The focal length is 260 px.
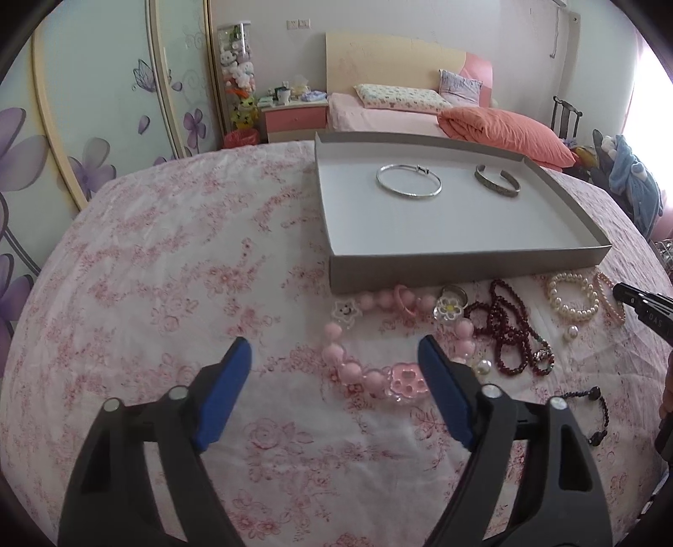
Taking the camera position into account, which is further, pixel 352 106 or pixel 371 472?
pixel 352 106

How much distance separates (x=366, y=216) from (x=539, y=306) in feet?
0.548

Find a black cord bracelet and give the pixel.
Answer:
[593,410]

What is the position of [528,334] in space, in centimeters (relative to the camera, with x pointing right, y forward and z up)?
(13.8, 14.3, -4.3)

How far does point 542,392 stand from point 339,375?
137 mm

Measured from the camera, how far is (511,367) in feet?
0.428

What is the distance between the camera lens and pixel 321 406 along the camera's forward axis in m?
0.122

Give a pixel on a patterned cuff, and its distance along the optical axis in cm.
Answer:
(497, 181), 27.9 cm

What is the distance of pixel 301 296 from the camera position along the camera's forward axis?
0.546 ft

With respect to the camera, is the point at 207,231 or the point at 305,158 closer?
the point at 207,231

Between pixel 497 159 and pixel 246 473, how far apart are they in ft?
1.448

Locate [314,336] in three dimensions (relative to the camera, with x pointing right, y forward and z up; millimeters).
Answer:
(-12, 148, -36)

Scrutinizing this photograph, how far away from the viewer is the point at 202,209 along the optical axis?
0.757ft

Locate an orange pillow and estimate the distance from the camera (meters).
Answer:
(505, 131), 0.871 meters

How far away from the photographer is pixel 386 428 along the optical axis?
113mm

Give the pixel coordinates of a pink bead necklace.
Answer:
(349, 370)

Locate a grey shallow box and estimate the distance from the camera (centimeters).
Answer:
(421, 274), 15.7 centimeters

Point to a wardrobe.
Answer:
(84, 105)

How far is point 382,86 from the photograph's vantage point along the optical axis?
60.99 inches

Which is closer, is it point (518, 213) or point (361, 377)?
point (361, 377)

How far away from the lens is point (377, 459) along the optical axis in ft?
0.337

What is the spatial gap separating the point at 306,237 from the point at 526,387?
0.195 metres

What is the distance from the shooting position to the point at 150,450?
93 mm
